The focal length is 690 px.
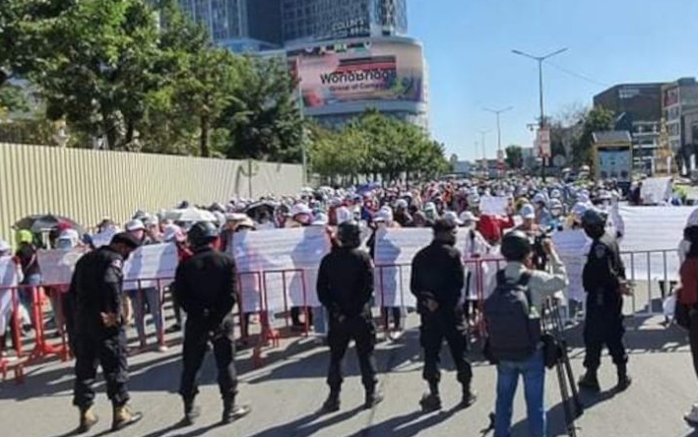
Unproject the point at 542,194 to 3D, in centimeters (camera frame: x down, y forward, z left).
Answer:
(-66, 1861, -527)

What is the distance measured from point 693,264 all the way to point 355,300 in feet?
9.29

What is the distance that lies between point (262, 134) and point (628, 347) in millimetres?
38046

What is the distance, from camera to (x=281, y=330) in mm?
10120

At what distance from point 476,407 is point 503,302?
5.98ft

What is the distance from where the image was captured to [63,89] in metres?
20.7

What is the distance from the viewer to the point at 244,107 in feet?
135

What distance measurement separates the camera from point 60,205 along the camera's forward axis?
54.6ft

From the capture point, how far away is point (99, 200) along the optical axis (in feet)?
62.1

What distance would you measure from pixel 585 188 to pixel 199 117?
16306 mm

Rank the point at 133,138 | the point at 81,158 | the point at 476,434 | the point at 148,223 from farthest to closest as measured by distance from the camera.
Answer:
the point at 133,138, the point at 81,158, the point at 148,223, the point at 476,434

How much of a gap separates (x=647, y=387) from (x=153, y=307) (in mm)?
6341

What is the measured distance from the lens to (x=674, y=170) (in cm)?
5999

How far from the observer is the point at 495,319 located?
4.82m

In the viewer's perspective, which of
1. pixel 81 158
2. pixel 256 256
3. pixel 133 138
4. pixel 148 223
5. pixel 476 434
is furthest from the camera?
pixel 133 138

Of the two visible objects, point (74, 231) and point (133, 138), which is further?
point (133, 138)

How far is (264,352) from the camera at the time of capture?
8834 mm

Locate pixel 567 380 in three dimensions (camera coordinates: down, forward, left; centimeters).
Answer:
(155, 658, -209)

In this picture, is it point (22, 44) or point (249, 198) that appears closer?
point (22, 44)

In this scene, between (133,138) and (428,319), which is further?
(133,138)

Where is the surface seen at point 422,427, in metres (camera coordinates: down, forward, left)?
(1.76, 5.85, -0.62)

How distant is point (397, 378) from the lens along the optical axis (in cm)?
732

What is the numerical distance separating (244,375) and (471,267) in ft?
10.5
